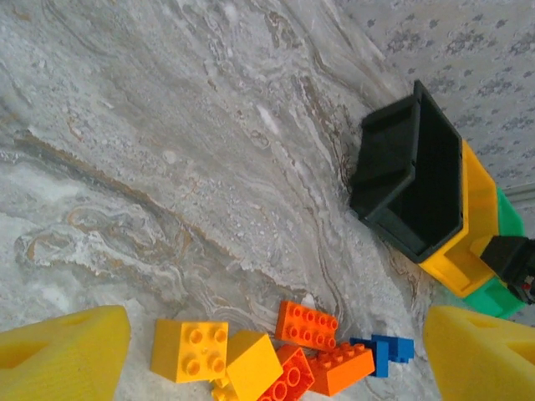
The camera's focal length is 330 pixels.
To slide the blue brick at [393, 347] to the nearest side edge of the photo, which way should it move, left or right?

right

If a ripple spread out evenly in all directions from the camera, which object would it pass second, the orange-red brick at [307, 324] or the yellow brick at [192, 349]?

the orange-red brick

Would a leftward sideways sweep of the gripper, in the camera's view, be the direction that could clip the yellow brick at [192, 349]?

yes

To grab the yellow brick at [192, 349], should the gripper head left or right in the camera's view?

left

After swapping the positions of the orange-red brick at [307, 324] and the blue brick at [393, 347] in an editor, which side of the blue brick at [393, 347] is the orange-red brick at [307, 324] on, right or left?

right

